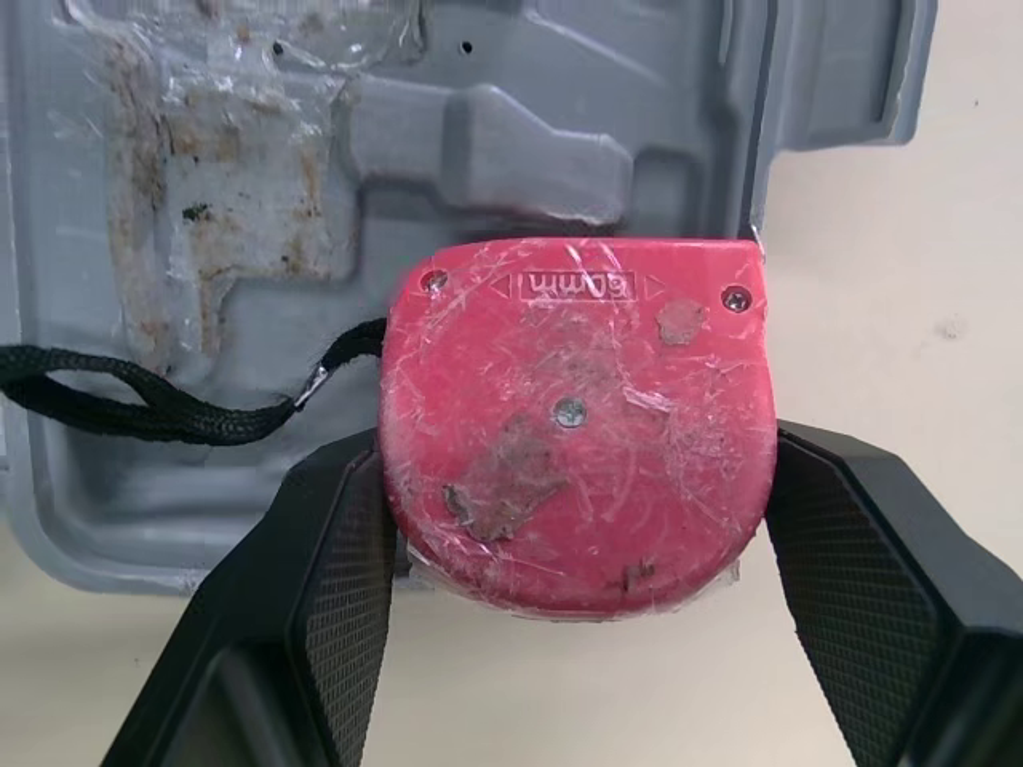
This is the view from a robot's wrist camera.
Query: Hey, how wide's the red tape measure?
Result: 56 millimetres
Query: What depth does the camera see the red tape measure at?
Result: 86 millimetres
